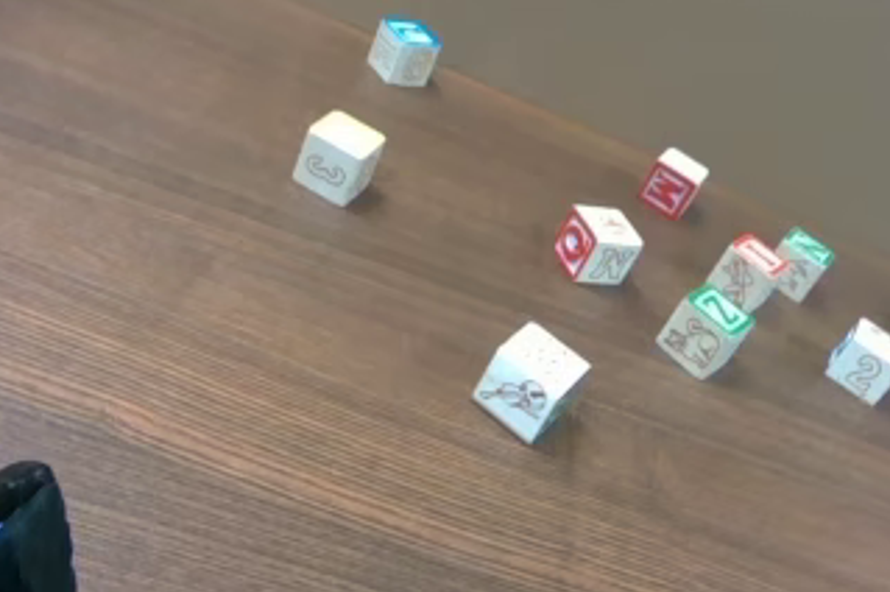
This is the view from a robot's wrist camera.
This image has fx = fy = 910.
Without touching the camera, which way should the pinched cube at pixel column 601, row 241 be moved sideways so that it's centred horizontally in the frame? Left.
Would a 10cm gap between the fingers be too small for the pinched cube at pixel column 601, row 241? No.
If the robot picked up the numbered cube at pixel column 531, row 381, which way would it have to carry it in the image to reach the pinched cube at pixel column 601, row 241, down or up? Up.
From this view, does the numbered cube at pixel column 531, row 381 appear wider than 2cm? Yes.
